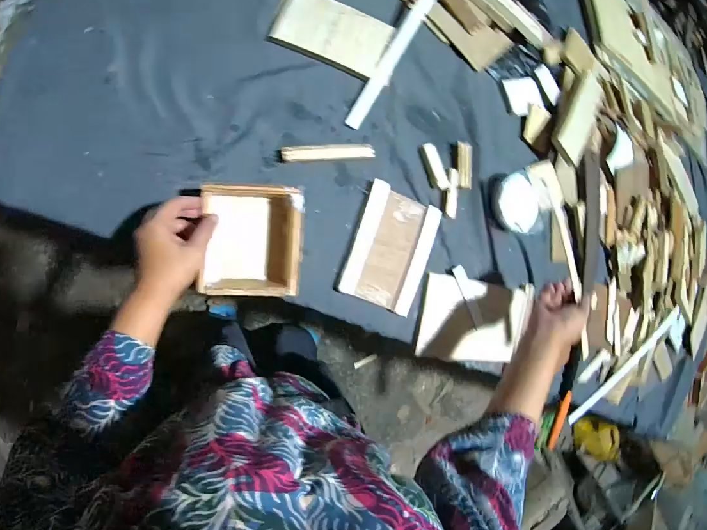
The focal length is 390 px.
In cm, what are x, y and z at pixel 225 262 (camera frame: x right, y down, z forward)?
(-15.5, -0.4, 46.3)

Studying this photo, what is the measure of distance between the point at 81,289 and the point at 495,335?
4.021 ft

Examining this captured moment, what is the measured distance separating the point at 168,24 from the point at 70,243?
0.98 m

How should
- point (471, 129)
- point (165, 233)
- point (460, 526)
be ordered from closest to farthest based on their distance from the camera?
1. point (460, 526)
2. point (165, 233)
3. point (471, 129)

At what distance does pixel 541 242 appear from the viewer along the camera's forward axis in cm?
61.4

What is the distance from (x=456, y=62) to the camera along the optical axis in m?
0.54

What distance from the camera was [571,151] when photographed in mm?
548

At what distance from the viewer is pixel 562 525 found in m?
1.34

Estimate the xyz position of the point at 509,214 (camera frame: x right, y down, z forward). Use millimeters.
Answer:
(242, -78, 565)

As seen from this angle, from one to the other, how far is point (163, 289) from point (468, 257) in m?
0.42

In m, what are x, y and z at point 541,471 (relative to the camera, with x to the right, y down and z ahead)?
(0.917, 0.861, 1.452)

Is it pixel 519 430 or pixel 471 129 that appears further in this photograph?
pixel 471 129

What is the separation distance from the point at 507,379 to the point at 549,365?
2.22 inches

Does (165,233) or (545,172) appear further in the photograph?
(545,172)

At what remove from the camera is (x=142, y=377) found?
31.2cm

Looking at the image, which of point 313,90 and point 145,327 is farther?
point 313,90

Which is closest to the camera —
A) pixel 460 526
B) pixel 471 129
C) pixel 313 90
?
pixel 460 526

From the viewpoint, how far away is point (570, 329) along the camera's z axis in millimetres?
442

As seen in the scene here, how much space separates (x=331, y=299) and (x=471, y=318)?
22.2cm

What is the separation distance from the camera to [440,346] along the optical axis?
56.5 cm

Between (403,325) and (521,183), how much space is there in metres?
0.29

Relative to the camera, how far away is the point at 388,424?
4.697 feet

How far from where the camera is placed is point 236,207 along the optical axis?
46.6cm
